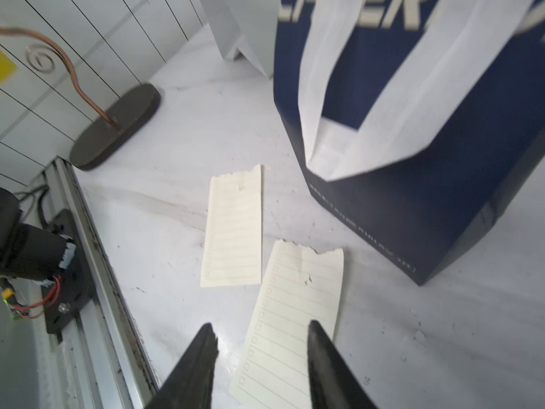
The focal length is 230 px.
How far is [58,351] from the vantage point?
0.258 meters

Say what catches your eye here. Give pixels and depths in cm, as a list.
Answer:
- receipt [298,290]: 20.7 cm

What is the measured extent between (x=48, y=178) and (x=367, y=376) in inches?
25.26

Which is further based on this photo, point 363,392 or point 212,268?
point 212,268

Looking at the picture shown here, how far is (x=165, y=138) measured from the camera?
384 mm

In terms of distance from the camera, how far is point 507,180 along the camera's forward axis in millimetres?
91

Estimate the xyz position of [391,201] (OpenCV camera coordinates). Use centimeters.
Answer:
(6.8, -0.1, 13.6)

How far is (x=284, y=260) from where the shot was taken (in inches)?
8.77

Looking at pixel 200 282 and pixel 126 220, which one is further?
pixel 126 220

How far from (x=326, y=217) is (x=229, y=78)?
0.307 m

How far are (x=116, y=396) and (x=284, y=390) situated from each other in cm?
17.1

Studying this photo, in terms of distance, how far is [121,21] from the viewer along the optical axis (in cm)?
47.3

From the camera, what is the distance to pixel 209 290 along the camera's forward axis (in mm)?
234

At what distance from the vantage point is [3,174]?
44.6cm

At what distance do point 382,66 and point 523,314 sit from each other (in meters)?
0.179

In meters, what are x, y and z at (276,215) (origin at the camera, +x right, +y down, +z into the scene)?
(0.003, 0.011, 0.248)

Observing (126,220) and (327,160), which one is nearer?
(327,160)

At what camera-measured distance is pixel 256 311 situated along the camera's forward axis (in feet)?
0.690
